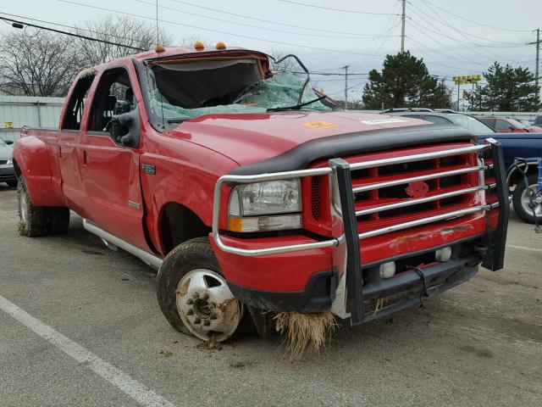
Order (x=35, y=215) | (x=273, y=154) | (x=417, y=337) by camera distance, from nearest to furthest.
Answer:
(x=273, y=154), (x=417, y=337), (x=35, y=215)

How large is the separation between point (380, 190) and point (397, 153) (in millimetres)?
229

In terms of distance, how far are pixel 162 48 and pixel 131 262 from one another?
93.7 inches

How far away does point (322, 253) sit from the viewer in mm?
2662

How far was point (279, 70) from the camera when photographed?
501 cm

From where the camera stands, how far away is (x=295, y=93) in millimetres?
4715

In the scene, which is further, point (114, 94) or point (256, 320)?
point (114, 94)

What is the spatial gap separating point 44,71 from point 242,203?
154ft

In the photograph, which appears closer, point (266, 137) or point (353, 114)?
point (266, 137)

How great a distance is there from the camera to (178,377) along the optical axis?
300 cm

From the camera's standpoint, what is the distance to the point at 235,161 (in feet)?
9.42

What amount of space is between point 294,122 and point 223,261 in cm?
108

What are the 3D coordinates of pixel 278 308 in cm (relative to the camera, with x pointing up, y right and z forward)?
(-56, 4, 280)

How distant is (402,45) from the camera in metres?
49.0

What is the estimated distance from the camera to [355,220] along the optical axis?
261 centimetres

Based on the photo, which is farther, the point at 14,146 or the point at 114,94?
the point at 14,146

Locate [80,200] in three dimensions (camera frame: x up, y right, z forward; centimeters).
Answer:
(3, -186, 510)

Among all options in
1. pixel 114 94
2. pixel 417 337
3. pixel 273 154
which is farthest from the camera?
pixel 114 94

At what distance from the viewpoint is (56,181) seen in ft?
19.0

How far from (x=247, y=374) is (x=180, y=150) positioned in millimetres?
1419

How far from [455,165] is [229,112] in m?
1.83

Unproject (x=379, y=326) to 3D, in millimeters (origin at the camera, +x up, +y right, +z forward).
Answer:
(-876, 773, 3717)

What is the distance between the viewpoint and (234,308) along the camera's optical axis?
318 centimetres
